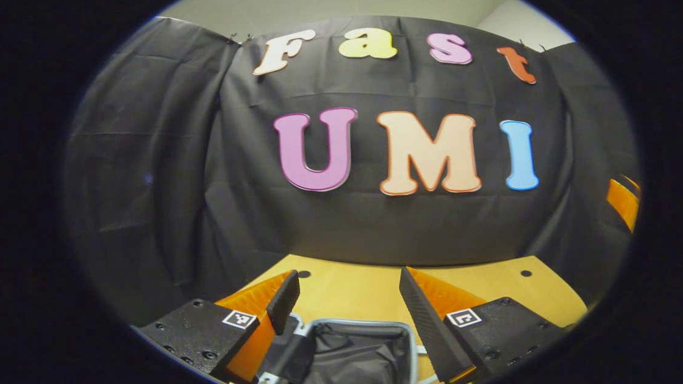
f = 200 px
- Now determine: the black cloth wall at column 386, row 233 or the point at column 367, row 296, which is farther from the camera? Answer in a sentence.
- From the camera's viewpoint, the farther of the black cloth wall at column 386, row 233 and the point at column 367, row 296 is the black cloth wall at column 386, row 233.
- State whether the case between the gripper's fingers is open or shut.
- It's open.
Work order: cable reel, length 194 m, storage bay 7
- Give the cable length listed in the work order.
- 194 m
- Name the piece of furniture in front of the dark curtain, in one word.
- Table
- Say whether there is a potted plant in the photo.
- No, there isn't.
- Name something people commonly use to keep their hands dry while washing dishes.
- Rubber gloves
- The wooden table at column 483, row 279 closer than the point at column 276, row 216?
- yes
